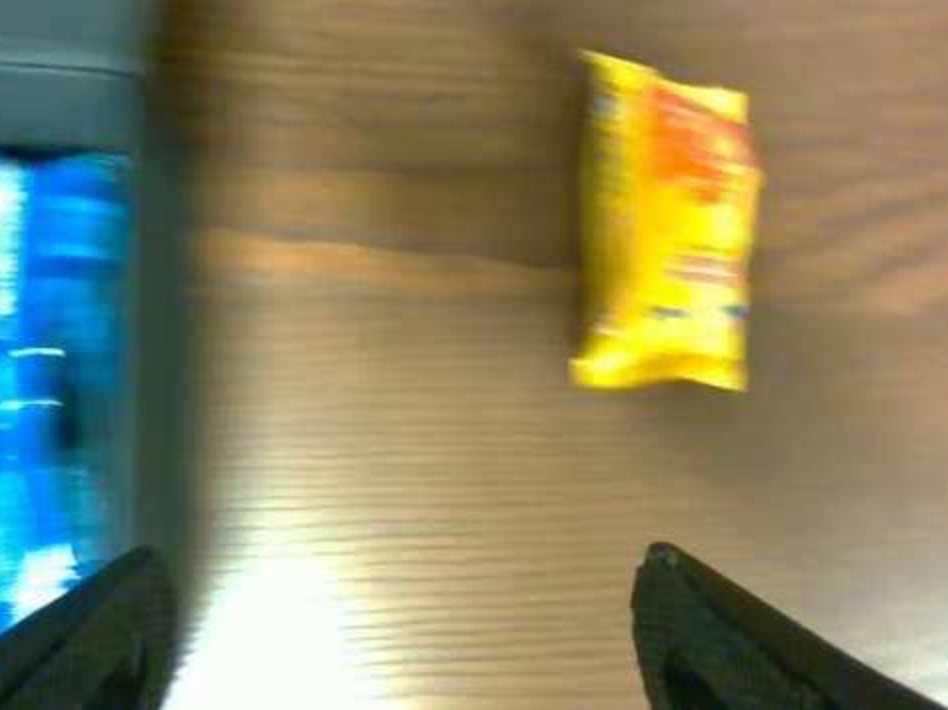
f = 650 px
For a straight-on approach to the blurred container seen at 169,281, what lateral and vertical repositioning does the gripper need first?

Shift it 0.082 metres to the left and 0.000 metres up.

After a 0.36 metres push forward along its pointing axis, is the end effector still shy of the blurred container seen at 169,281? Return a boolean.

false

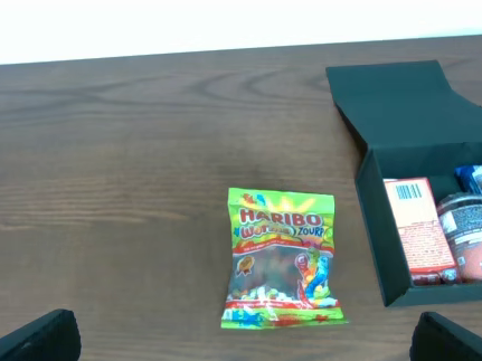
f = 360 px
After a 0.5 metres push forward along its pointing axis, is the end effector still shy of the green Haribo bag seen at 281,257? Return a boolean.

false

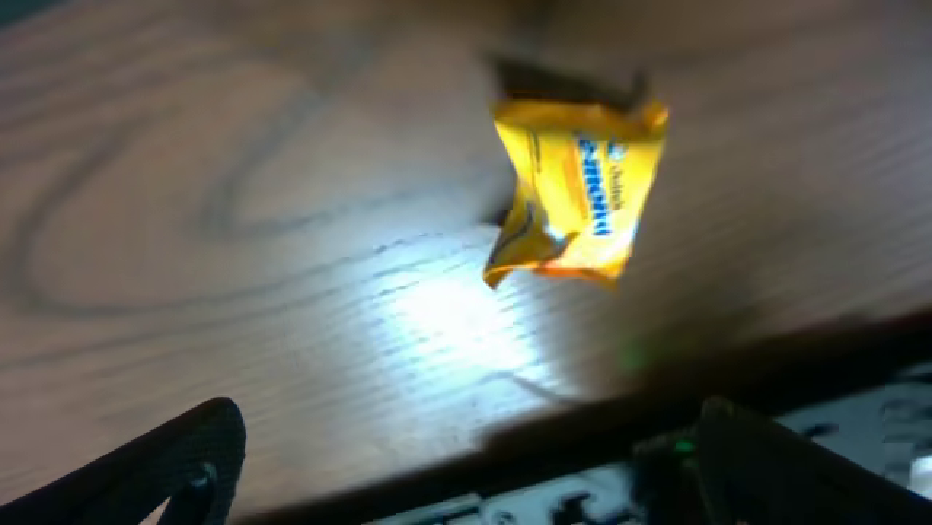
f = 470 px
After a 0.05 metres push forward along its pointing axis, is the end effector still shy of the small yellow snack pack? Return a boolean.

true

